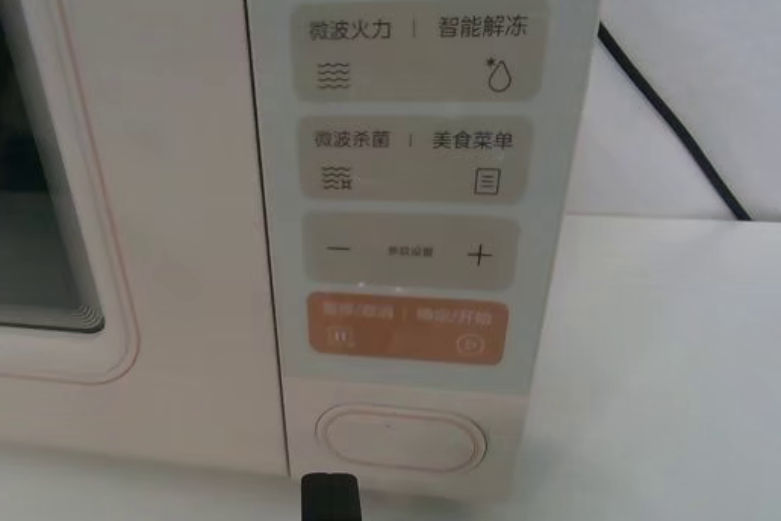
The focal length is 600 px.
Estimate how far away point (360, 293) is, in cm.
17.8
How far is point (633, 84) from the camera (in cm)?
40.1
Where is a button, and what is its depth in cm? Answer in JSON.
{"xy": [406, 439], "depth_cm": 20.5}
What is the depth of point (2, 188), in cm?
19.3
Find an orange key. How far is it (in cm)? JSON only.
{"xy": [406, 326], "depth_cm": 18.1}
